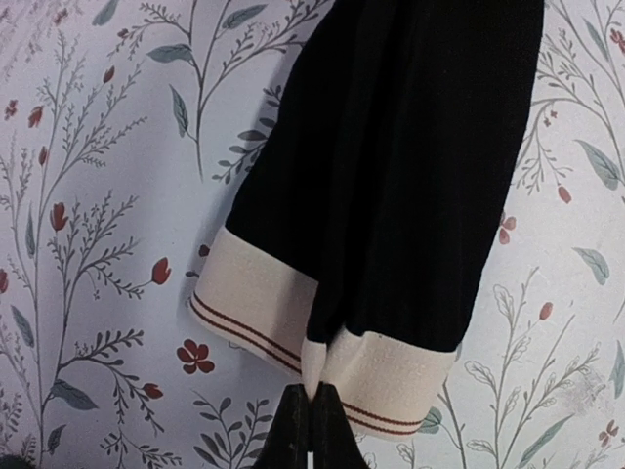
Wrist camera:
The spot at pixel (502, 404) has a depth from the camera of 11 cm.
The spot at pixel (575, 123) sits 11 cm from the camera.
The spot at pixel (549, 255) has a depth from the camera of 11 cm.
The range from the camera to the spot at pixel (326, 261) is 11 cm.
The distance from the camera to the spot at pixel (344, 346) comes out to 11 cm.
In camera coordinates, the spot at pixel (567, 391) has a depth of 11 cm.
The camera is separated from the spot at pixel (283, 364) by 12 cm.
